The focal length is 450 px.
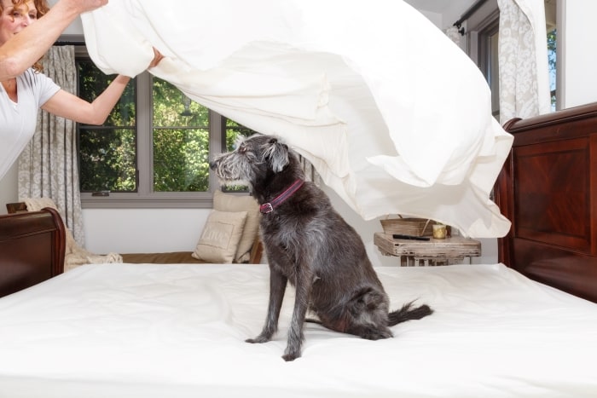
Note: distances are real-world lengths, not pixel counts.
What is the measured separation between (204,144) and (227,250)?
1.48 m

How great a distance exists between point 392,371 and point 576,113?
1.35 metres

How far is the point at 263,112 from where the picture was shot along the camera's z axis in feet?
6.17

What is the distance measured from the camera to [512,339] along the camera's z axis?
4.20ft

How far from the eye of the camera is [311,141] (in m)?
1.82

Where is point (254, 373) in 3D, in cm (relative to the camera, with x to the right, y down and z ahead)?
(-11, 43, 110)

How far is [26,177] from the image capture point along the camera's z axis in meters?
4.43

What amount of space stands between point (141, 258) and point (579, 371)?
3.56 m

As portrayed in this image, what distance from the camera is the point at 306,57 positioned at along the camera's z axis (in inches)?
68.6

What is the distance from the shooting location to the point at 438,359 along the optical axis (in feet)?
3.77

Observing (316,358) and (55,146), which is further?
(55,146)

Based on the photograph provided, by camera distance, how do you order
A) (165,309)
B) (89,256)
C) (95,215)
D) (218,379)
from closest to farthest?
(218,379), (165,309), (89,256), (95,215)

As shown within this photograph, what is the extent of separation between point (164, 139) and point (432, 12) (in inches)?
119

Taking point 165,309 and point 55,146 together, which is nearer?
point 165,309

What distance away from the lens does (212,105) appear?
6.44 ft

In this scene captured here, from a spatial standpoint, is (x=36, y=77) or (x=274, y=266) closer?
(x=274, y=266)

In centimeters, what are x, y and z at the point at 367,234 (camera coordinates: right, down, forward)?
(68, 36, 443)

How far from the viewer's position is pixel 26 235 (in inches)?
82.4

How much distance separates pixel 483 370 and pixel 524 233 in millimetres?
1275

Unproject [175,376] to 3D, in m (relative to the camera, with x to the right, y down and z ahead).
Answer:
(-0.30, 0.43, 1.08)

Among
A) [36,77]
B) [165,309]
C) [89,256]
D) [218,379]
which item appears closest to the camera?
[218,379]

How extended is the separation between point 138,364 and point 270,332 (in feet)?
1.47

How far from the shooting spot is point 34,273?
2178 millimetres
